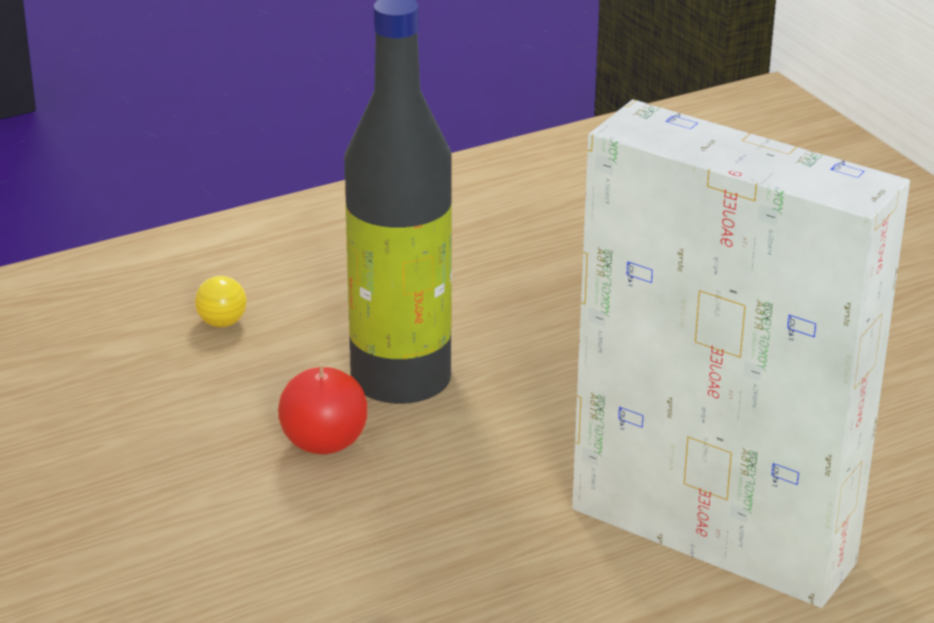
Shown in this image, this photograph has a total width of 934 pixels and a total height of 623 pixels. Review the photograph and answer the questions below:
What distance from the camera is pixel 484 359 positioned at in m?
1.585

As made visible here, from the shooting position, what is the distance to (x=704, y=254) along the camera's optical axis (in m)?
1.267

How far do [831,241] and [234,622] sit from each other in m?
0.448

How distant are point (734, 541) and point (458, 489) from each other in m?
0.202

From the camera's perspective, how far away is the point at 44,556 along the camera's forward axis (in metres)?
1.385

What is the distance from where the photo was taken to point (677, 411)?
1337mm

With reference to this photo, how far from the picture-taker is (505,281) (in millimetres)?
1680

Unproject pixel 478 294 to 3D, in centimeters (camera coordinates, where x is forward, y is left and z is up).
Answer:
(166.4, -0.9, 1.4)

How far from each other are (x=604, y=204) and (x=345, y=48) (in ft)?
7.712

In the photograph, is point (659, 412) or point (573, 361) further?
point (573, 361)

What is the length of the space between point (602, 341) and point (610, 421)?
0.201 feet

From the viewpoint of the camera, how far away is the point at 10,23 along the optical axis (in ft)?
10.772

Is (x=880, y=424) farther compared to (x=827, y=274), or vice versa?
(x=880, y=424)

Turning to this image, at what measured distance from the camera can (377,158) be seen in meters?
1.435

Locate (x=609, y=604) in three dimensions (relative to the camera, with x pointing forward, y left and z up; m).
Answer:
(1.348, -0.092, -0.189)

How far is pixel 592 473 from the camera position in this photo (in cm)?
140.4

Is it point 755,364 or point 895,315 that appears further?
point 895,315
